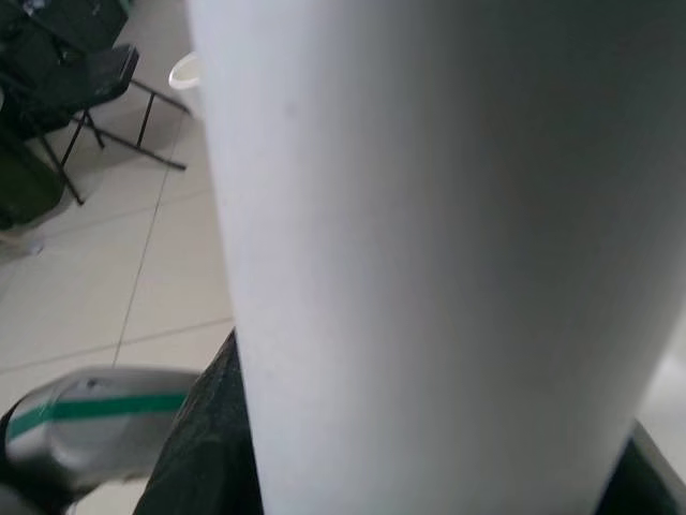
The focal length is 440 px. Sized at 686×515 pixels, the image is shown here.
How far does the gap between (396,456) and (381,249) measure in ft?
0.102

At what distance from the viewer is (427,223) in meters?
0.048

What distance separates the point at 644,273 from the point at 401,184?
0.032 m

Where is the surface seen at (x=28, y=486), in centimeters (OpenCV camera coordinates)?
(-19.9, 14.8, 27.4)

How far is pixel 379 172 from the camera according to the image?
1.86 inches

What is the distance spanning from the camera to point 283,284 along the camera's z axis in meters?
0.057

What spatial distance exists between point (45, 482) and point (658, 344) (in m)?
0.340

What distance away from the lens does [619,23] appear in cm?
4.2

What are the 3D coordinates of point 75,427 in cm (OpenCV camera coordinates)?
(-16.7, 11.0, 26.9)

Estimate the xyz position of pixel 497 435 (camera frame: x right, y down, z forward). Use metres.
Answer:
(0.021, 0.025, 0.058)

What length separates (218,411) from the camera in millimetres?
65

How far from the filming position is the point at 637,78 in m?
0.044

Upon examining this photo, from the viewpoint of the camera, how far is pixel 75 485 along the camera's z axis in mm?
271

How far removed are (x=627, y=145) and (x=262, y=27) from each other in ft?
0.136

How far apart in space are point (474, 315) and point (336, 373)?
0.064 ft

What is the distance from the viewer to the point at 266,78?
0.162ft

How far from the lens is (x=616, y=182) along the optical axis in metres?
0.047
